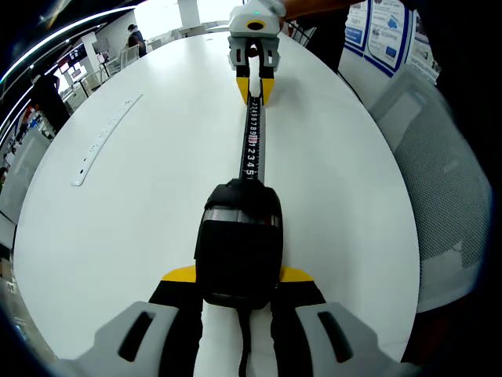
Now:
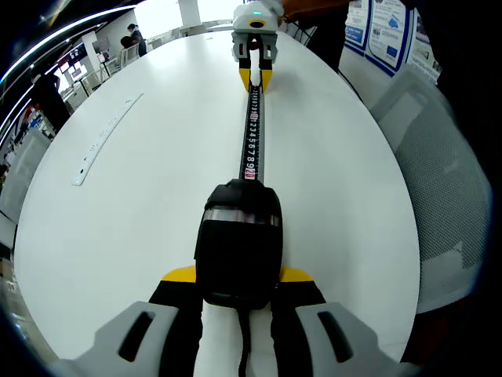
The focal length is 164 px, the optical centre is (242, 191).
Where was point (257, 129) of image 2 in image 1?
[257, 131]
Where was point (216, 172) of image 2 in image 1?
[216, 173]
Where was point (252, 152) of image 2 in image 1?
[252, 153]
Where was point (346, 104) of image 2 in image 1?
[345, 106]
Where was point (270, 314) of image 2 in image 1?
[270, 314]
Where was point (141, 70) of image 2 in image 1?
[141, 71]
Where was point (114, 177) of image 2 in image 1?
[114, 177]
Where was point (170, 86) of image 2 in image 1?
[170, 87]
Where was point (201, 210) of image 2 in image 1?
[202, 210]
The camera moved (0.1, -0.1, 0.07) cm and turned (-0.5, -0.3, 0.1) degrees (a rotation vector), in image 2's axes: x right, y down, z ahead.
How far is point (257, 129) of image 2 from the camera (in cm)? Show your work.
Match in image 1: (257, 131)
Lens distortion: small
Without the rotation = (257, 131) rotated by (0.5, 0.3, -0.1) degrees = (258, 129)
Shift in x = 258 - 257 = 1 px, too small to triangulate
Depth ≈ 22.0 cm
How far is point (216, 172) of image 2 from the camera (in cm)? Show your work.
Match in image 1: (216, 173)
Lens distortion: small
Without the rotation = (216, 173) rotated by (0.5, 0.3, -0.1) degrees = (217, 172)
Shift in x = 217 - 216 = 1 px, too small to triangulate
Depth ≈ 19.1 cm
